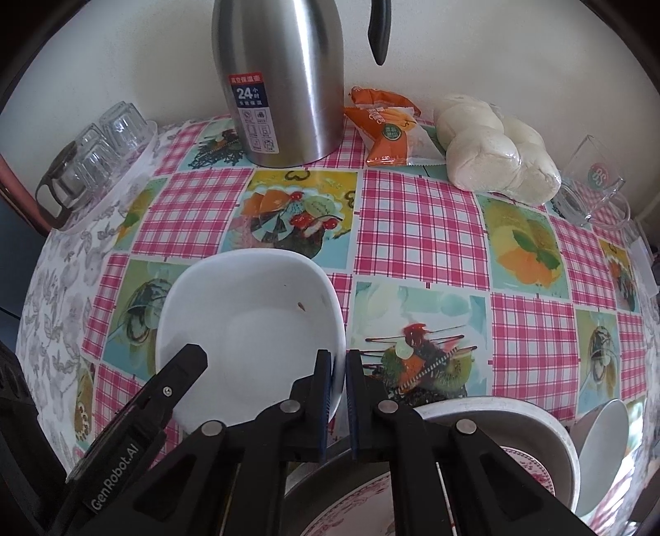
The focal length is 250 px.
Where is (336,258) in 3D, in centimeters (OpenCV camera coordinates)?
(0.2, -2.7, 20.8)

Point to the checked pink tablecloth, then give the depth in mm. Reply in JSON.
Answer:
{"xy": [417, 223], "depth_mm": 217}

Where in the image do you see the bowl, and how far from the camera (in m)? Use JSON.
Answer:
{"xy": [248, 326], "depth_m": 0.173}

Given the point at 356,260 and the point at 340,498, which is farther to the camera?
the point at 356,260

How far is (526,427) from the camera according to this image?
0.10 m

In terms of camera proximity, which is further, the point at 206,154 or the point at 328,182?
the point at 206,154

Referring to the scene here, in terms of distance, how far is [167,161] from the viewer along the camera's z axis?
0.28 metres

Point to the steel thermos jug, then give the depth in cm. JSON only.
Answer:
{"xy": [285, 83], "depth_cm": 16.0}

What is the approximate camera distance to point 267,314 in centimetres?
17.6

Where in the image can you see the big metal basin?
(549, 429)

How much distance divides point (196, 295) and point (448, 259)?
19.9 cm

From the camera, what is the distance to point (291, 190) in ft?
0.78

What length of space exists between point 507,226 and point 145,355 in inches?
14.95

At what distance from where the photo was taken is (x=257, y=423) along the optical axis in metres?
0.07

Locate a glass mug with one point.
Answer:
(594, 186)

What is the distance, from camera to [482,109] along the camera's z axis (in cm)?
19.2

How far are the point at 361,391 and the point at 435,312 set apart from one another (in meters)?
0.12

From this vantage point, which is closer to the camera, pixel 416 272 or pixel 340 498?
pixel 340 498

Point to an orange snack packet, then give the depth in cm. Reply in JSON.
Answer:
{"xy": [392, 132], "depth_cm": 21.3}

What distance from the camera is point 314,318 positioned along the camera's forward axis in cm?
16.6

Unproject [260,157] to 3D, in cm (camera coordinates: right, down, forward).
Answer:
(-8.2, -14.6, 24.1)

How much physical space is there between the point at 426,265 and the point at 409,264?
0.02 m

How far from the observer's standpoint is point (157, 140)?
11.98 inches
